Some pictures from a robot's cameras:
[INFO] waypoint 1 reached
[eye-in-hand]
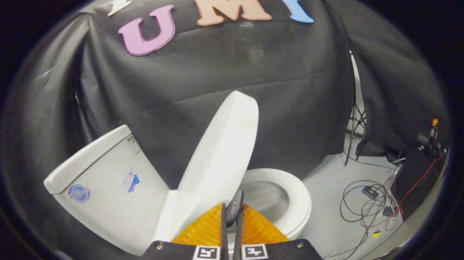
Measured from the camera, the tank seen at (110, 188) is 0.24 m away.
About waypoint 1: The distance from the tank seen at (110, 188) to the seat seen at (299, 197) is 0.47 m.
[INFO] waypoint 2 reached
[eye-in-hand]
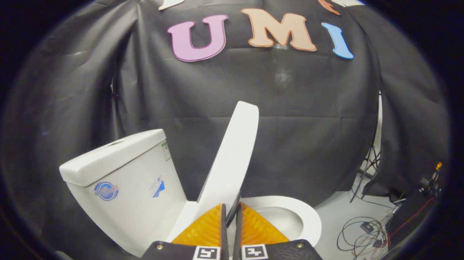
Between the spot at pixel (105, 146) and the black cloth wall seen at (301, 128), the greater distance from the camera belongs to the black cloth wall seen at (301, 128).
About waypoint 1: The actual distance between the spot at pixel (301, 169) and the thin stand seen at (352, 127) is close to 0.52 m.
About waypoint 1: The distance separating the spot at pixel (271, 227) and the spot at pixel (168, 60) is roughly 0.72 m.
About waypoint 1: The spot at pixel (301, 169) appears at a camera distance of 0.81 m.
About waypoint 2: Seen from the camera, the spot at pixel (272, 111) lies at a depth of 0.66 m.
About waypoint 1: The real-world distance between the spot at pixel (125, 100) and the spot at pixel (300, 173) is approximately 1.07 m.
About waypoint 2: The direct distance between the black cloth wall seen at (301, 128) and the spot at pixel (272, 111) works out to 0.16 m.
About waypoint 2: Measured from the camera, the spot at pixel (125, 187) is 0.23 m away.
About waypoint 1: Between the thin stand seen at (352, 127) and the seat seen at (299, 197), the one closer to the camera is the seat.
